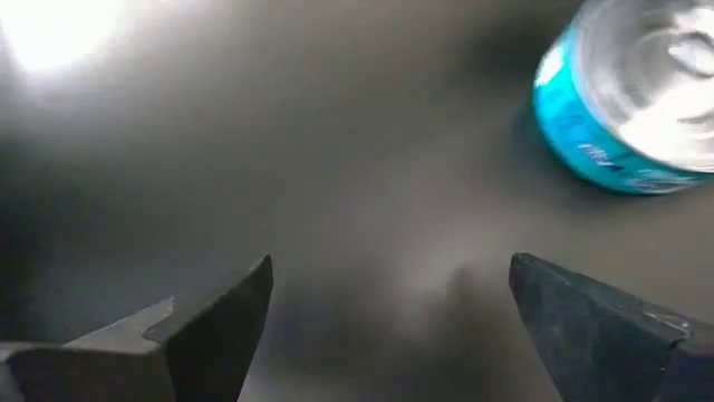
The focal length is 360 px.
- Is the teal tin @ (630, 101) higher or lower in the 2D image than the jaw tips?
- In the 2D image, the teal tin @ (630, 101) appears higher than the jaw tips.
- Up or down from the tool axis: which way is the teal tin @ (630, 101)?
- It's up in the gripper's frame.
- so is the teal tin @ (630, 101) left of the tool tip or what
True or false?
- False
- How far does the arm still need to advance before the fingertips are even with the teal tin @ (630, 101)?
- 32 mm more.
